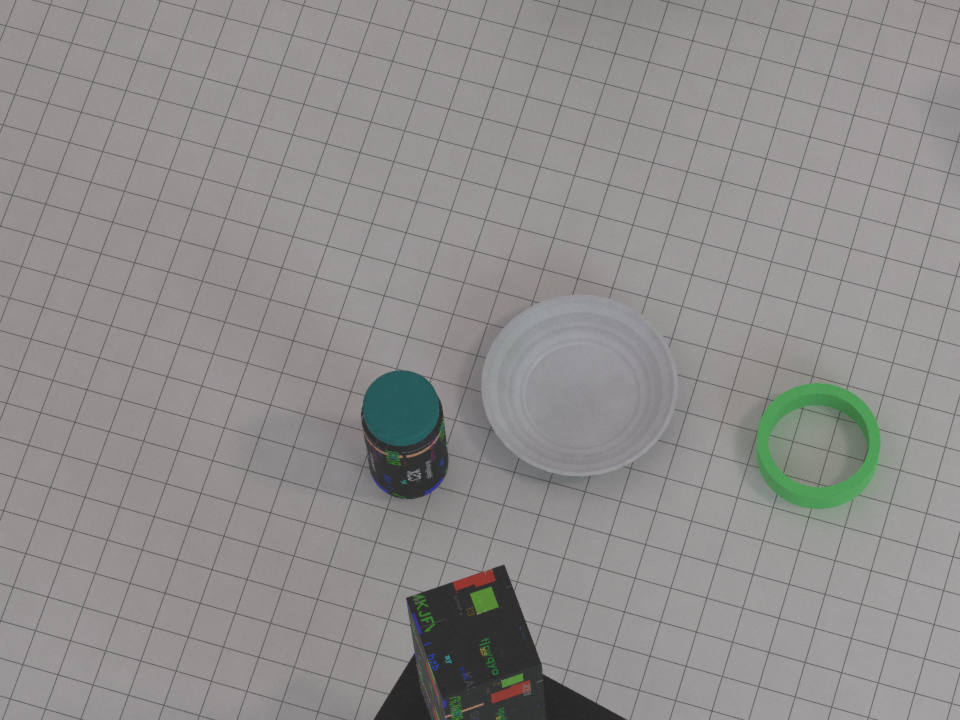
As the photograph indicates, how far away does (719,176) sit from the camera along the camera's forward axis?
10.205ft

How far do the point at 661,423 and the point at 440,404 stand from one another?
0.596 feet

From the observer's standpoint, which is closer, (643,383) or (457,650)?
(457,650)

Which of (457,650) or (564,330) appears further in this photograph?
(564,330)

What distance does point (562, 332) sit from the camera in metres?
3.05

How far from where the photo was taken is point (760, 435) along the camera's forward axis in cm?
299.9

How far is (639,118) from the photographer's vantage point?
3133mm

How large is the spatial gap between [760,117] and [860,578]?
389 mm

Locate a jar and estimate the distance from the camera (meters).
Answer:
(404,434), 2.905 meters

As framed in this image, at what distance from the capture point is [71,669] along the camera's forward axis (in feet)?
9.75

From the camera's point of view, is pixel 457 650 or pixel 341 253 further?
pixel 341 253

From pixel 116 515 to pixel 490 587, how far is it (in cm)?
47.7

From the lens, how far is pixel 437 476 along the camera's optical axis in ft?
9.82

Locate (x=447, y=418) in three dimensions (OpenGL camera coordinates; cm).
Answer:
(-2.5, -4.4, -304.0)

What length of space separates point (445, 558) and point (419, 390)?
0.490 ft

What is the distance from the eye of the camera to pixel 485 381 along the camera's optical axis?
3024 millimetres

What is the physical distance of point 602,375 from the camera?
304.4 centimetres

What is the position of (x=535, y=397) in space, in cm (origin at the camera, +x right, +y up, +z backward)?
(4.2, -2.9, -303.9)
